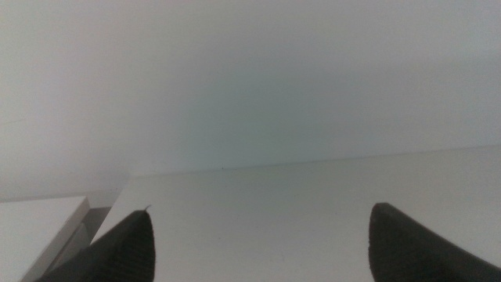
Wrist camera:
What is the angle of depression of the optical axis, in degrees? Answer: 21
